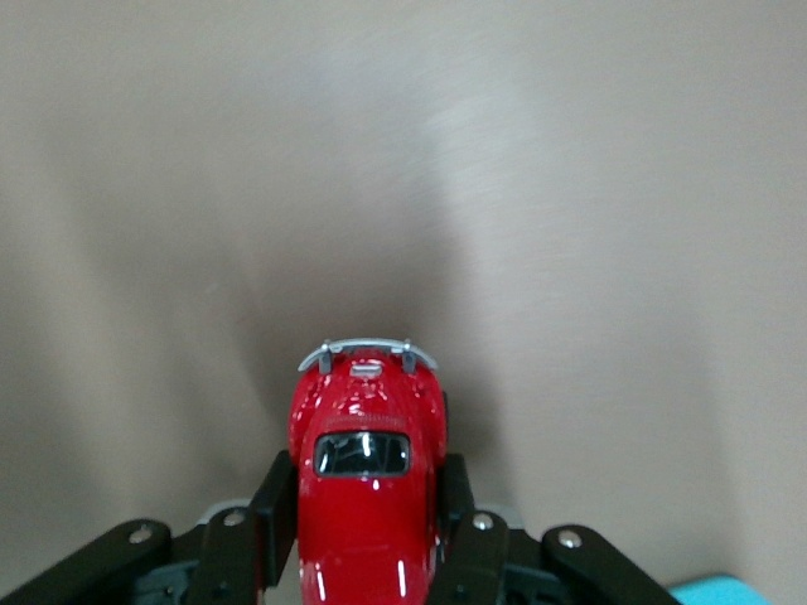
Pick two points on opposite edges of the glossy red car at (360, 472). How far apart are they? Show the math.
Real size ≈ 3.6 cm
Opposite edges: (299, 472), (435, 472)
Apparent size = 435 - 299 = 136 px
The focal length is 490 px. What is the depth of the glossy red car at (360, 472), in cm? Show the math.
Distance = focal length * real size / apparent size = 490 * 3.6 / 136 = 13.0 cm
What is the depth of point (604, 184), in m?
0.163
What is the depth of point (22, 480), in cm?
17.4
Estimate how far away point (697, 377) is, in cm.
17.4
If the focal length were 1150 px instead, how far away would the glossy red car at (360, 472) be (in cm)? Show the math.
Distance = focal length * real size / apparent size = 1150 * 3.6 / 136 = 30.4 cm
